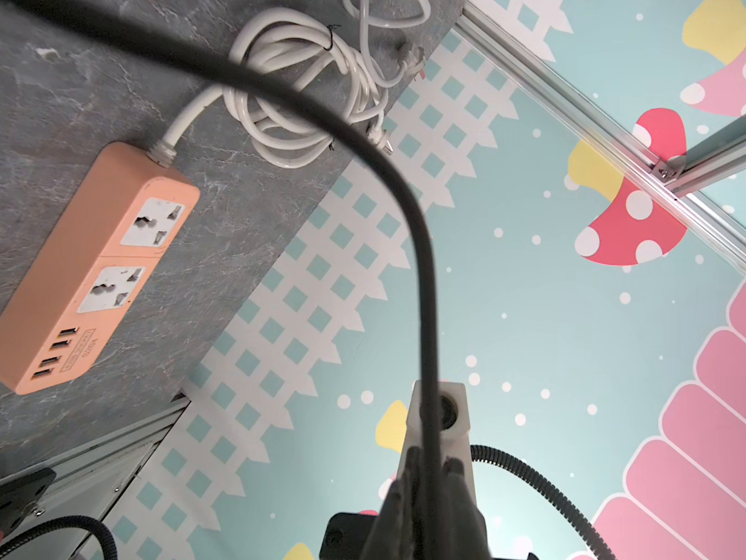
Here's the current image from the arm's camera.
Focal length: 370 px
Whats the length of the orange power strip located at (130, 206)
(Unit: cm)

15.7 centimetres

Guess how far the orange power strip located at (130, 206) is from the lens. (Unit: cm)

21.3 centimetres

